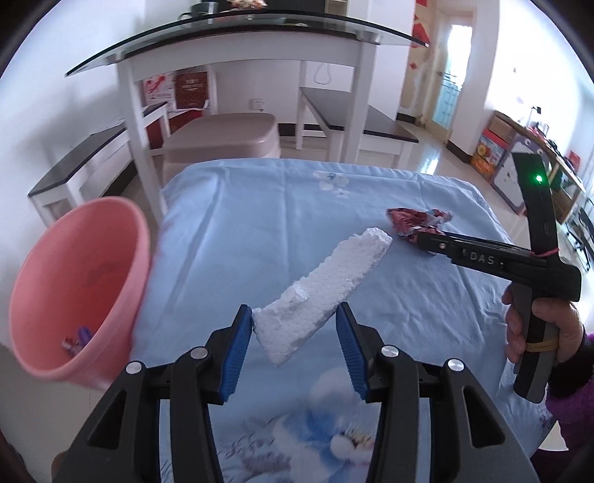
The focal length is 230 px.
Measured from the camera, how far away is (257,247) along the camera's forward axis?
22.2cm

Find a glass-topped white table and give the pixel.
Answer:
(238, 41)

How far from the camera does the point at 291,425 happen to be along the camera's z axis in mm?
120

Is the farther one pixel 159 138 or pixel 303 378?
pixel 159 138

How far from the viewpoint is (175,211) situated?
0.24m

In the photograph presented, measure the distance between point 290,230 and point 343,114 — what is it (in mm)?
681

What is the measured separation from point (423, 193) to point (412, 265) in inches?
6.07

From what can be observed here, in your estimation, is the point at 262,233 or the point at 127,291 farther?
the point at 262,233

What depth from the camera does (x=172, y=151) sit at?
0.43 meters

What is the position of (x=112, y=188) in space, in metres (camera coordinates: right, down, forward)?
(-1.094, -0.378, 1.007)

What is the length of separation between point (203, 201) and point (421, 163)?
1982mm

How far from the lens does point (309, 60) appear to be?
395 millimetres

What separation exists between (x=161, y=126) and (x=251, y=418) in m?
1.50

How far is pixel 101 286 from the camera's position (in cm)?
26.7

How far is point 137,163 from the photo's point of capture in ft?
1.67

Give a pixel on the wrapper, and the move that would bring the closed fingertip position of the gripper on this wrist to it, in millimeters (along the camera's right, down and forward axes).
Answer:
(411, 221), offset (131, -69, 104)

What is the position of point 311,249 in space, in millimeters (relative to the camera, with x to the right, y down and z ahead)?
(16, -3, 226)

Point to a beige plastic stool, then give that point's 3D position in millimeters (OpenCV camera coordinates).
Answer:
[227, 138], at (-153, -254, 449)

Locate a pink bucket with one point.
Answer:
(74, 286)

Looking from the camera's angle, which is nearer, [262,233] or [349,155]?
[262,233]

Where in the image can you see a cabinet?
(505, 176)

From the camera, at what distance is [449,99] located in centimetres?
197.9

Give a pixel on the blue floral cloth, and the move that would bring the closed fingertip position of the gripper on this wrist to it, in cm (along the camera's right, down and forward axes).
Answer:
[260, 230], offset (-3.6, -5.7, 10.6)
